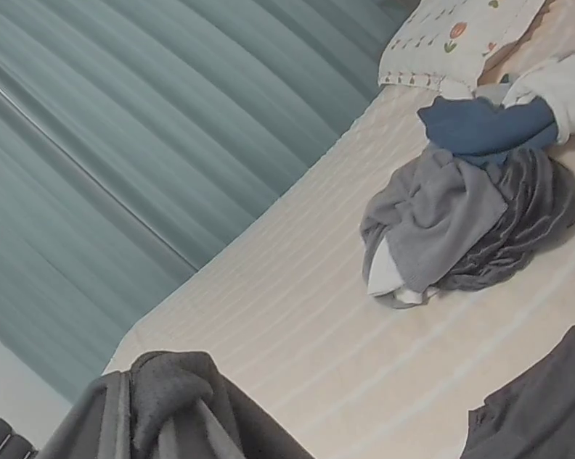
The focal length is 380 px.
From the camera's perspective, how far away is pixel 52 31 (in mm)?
1419

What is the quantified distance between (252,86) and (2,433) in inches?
103.16

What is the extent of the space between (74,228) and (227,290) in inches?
47.20

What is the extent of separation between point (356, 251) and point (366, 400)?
0.338 metres

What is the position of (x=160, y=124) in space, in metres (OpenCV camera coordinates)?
(-0.578, -0.495, 1.660)

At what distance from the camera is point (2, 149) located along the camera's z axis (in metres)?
1.636

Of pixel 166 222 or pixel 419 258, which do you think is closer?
pixel 419 258

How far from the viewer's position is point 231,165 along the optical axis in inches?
69.38

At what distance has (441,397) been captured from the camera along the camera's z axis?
16.33 inches

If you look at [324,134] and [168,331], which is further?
[324,134]

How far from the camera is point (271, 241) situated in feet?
3.995

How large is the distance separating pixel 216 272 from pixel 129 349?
1.607 ft

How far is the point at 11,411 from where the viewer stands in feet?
6.509

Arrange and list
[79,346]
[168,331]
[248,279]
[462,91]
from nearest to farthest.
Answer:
[462,91] < [248,279] < [168,331] < [79,346]

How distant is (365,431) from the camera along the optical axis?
44.7 centimetres

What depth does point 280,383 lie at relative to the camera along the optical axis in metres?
0.632

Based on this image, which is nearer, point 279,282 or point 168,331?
point 279,282

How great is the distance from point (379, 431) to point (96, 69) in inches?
69.89

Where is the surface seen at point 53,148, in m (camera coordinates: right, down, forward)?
(-1.193, -0.417, 1.660)

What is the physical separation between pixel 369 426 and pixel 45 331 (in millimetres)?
2440

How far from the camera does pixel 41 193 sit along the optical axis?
1.758 meters

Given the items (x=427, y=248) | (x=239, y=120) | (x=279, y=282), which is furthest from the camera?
(x=239, y=120)

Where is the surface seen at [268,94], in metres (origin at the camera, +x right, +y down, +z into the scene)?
(-0.059, -0.592, 1.648)
